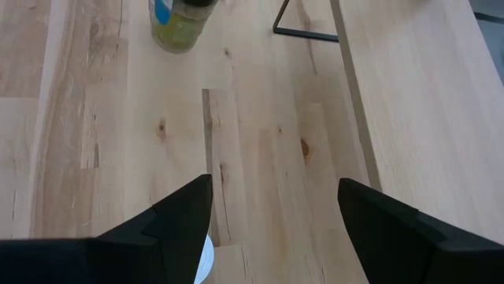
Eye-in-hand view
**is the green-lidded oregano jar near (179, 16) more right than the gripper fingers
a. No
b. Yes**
a.

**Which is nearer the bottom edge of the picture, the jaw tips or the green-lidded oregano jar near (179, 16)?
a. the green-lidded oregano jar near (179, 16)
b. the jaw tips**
b.

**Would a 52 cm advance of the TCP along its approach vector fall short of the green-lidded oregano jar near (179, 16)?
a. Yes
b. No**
b.

